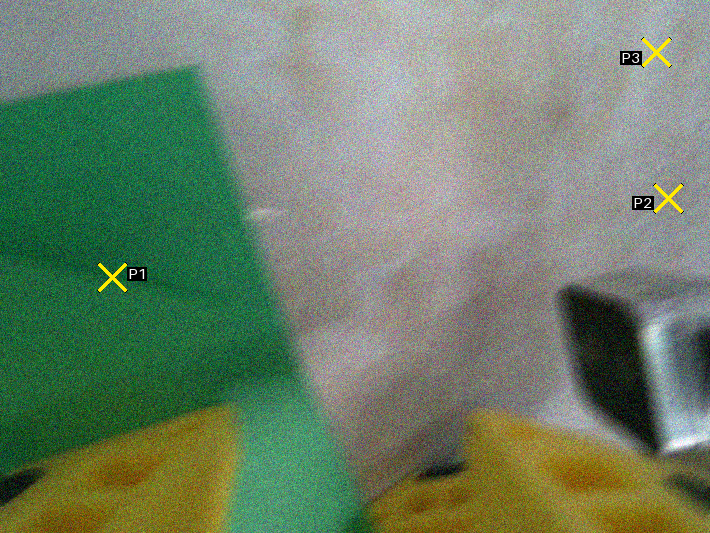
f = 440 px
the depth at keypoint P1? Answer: 71 millimeters
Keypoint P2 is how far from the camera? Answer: 295 millimeters
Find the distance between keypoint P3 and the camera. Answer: 235 millimeters
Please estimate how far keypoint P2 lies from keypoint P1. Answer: 345 millimeters
